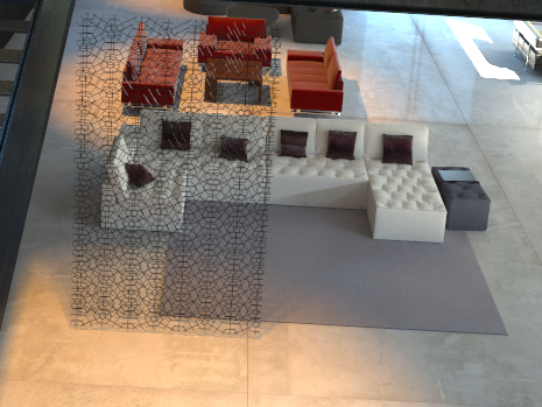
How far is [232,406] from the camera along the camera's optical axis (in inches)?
386

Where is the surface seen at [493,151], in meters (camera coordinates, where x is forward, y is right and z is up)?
(15.44, 3.31, 0.78)

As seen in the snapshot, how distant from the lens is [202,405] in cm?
978

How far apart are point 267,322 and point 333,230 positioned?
220 centimetres

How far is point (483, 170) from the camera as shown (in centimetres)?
1478

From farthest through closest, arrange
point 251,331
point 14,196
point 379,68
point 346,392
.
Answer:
point 379,68, point 251,331, point 346,392, point 14,196

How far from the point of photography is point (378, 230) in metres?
12.7

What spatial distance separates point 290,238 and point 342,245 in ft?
2.02

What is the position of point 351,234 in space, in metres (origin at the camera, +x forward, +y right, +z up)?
(12.79, 0.98, -0.36)

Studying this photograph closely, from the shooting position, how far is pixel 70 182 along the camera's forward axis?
44.3ft

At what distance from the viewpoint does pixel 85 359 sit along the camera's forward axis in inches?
403

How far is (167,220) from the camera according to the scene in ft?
40.8

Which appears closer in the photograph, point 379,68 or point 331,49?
point 331,49

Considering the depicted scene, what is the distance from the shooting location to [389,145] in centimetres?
1367

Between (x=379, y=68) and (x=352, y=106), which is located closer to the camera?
(x=352, y=106)

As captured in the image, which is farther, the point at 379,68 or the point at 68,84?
the point at 379,68

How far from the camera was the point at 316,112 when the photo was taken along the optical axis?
15970 mm

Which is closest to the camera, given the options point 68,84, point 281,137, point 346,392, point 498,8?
point 498,8

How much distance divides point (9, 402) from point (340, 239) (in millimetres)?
4602

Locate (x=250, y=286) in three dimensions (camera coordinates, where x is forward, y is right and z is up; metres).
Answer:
(11.60, -0.23, -0.87)

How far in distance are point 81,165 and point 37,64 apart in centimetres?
668

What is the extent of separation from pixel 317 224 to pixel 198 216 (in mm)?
1473

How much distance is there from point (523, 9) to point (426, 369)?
364 centimetres
